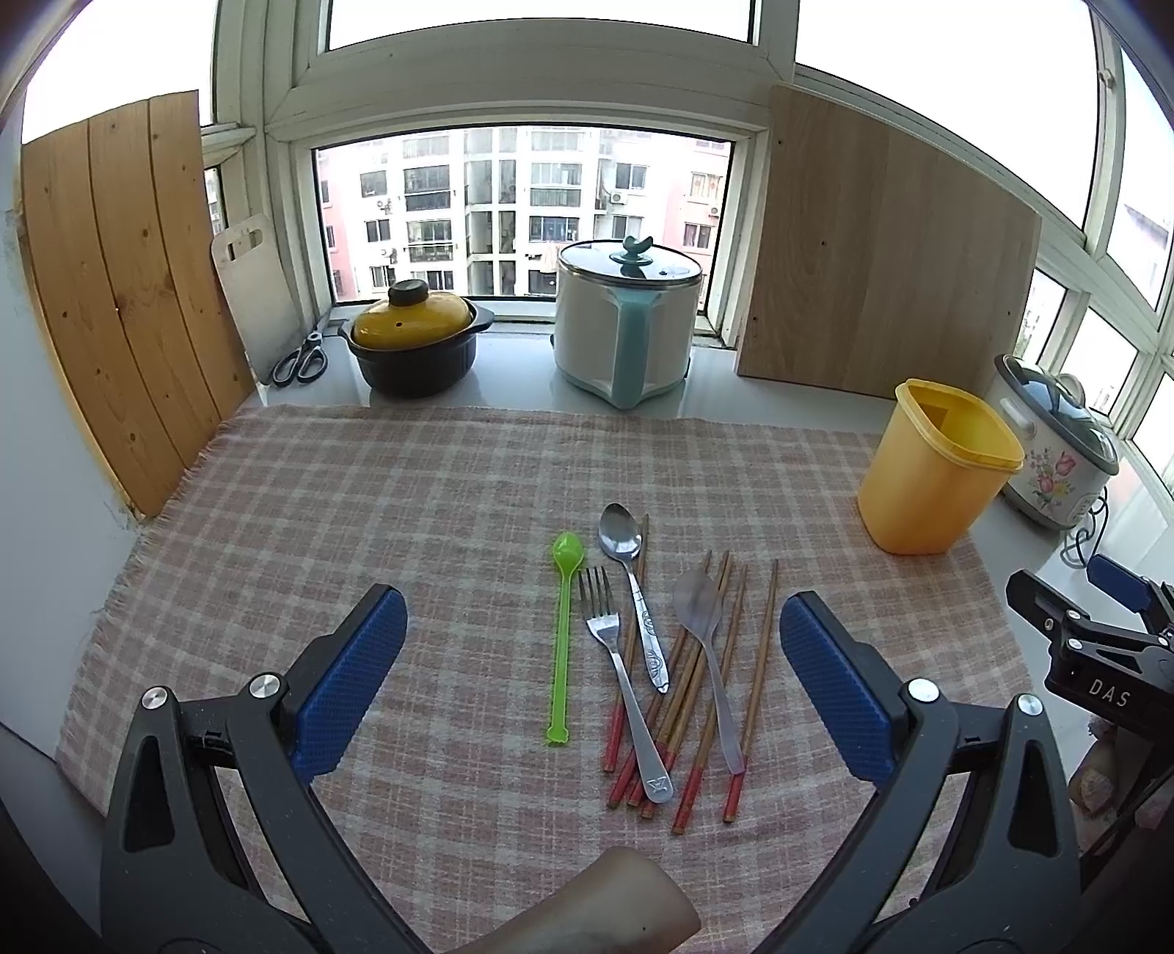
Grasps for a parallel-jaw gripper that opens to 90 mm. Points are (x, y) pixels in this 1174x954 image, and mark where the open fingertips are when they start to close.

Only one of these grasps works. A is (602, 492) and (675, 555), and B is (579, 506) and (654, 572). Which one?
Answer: B

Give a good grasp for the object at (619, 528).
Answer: [[594, 499], [649, 572]]

